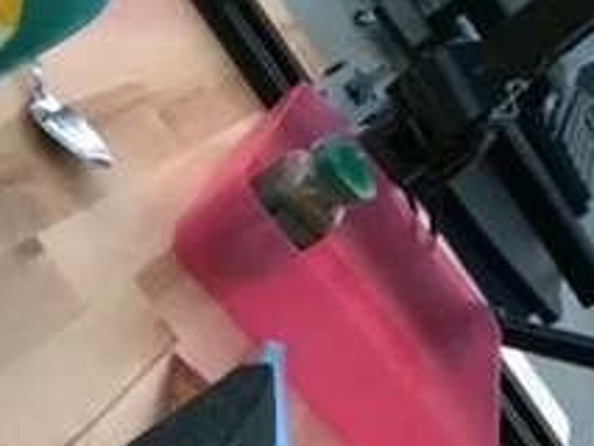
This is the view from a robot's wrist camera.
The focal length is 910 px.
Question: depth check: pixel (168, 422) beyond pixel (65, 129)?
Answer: No

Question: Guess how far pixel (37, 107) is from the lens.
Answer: 49.6 cm

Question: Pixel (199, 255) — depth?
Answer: 53.0 cm

